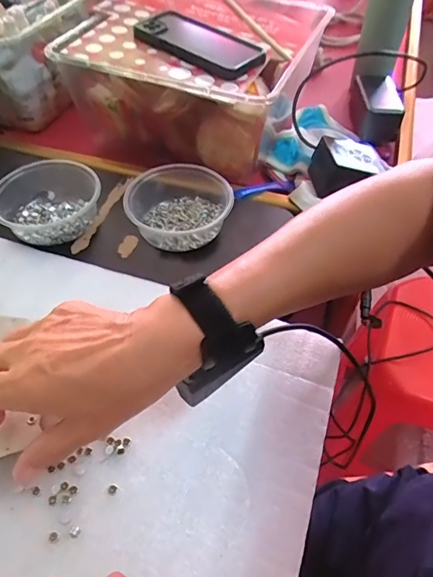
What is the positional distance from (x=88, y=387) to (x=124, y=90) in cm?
45.3

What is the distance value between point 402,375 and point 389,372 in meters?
0.020

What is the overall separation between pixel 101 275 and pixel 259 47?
36.9cm

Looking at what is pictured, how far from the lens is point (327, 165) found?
53.9 centimetres

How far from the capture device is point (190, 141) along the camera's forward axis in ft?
1.969

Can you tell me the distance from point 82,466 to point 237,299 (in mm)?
171

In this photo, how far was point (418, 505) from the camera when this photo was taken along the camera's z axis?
14.76 inches

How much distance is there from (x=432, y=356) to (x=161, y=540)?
0.556m

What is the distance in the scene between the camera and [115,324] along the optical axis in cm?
27.0

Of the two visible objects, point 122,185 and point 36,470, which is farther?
point 122,185

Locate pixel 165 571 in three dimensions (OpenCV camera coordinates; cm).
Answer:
(-3.2, 18.0, 27.5)

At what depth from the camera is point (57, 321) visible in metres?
0.280

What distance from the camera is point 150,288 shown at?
0.422m

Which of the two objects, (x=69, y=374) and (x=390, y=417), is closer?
(x=69, y=374)

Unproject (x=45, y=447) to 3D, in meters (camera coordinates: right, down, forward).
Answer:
(-0.107, 0.099, 0.269)

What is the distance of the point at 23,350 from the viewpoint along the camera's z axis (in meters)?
0.263

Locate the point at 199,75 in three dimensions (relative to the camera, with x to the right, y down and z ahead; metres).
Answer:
(-0.021, -0.261, 0.529)

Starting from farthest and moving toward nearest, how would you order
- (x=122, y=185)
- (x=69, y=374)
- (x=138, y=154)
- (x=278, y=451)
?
1. (x=138, y=154)
2. (x=122, y=185)
3. (x=278, y=451)
4. (x=69, y=374)

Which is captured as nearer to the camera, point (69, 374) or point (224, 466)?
point (69, 374)

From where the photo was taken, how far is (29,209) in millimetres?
490

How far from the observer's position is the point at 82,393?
25.2 cm

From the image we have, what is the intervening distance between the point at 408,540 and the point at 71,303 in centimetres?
31.2

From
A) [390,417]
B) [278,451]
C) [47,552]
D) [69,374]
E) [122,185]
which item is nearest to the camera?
[69,374]
